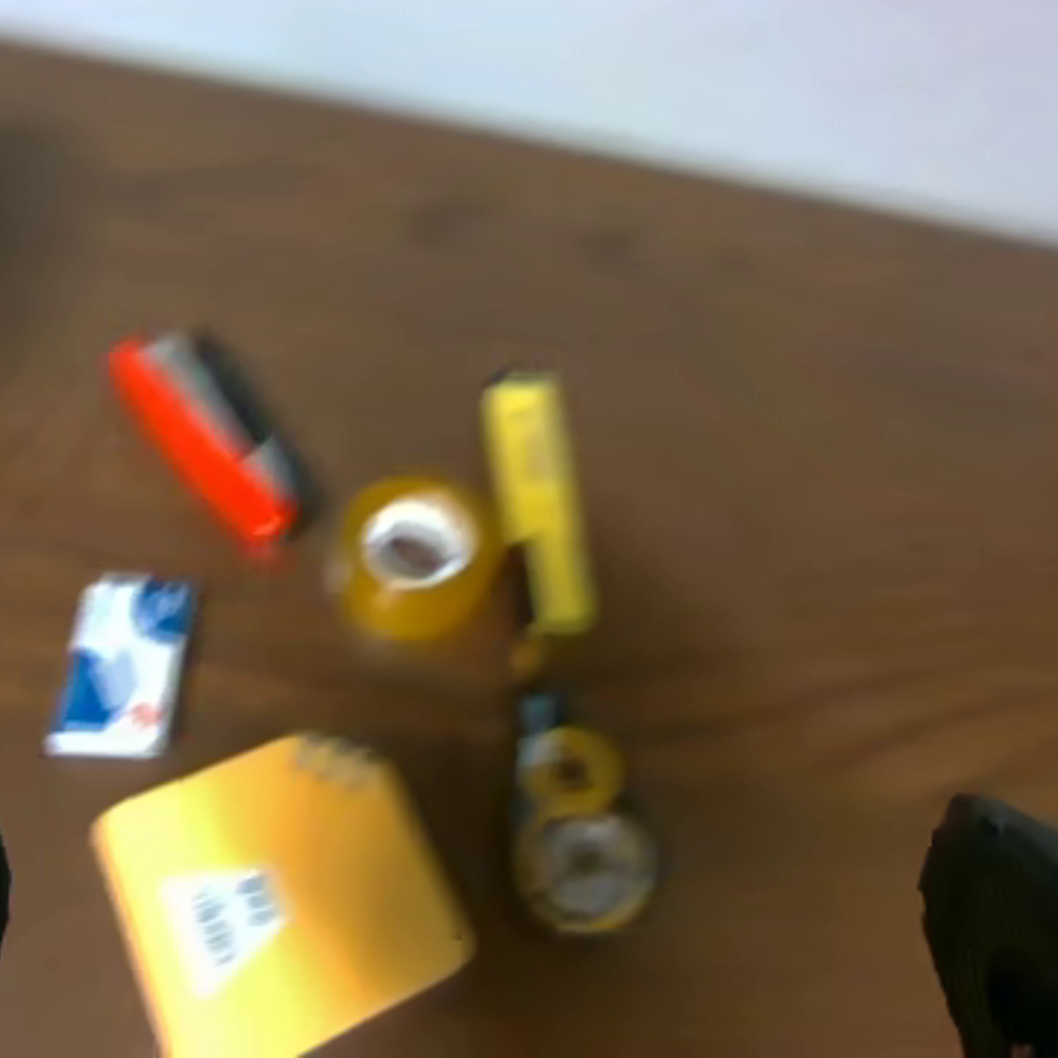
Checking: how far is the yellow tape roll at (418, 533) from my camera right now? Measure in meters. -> Roughly 0.333 m
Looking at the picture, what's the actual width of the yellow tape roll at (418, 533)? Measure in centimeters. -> Roughly 5.3 cm
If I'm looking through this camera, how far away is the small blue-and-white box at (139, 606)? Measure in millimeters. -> Roughly 298 mm
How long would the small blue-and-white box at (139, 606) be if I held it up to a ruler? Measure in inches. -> Roughly 2.2 in
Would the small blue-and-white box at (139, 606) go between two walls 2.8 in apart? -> Yes
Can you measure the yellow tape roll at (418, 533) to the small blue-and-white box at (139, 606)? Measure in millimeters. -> Roughly 96 mm
